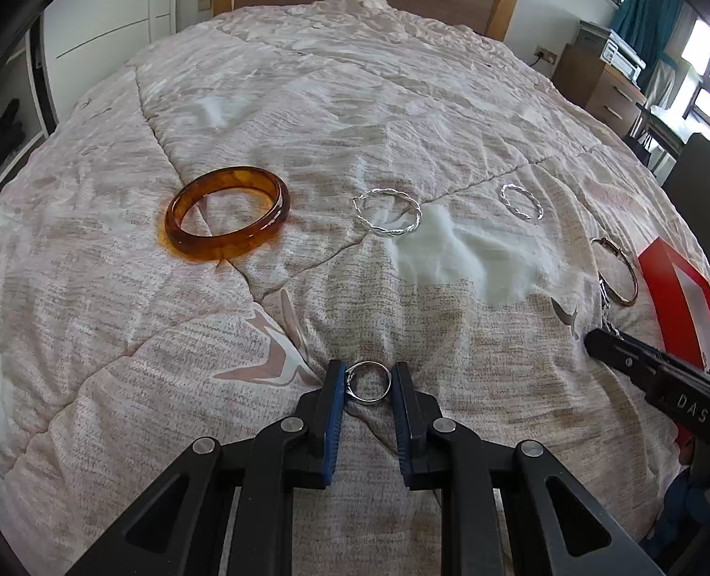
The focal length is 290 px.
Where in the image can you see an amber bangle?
[227, 213]

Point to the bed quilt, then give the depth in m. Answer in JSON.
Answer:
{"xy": [408, 94], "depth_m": 0.280}

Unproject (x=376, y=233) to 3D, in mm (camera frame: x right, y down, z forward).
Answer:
(11, -29, 150)

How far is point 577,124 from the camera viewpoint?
1.606 feet

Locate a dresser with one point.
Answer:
(601,85)

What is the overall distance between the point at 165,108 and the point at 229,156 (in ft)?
0.611

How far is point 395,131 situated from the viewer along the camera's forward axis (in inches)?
8.48

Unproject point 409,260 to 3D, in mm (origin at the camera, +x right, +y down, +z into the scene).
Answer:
(27, -14, 140)

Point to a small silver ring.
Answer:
(368, 382)

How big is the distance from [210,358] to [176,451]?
4.0 cm

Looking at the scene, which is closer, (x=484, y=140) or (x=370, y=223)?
(x=370, y=223)

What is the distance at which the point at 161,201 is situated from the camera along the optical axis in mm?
149

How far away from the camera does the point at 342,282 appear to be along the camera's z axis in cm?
13.0

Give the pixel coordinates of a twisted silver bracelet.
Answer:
(387, 210)

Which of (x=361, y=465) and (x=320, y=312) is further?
(x=320, y=312)

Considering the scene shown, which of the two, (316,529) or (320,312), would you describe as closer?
(316,529)

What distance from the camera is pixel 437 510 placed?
3.24 inches

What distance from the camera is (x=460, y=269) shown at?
0.141 metres

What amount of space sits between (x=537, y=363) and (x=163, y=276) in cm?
18.4

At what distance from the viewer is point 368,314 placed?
12.2cm

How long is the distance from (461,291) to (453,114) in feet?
0.782

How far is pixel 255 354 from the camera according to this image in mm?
104
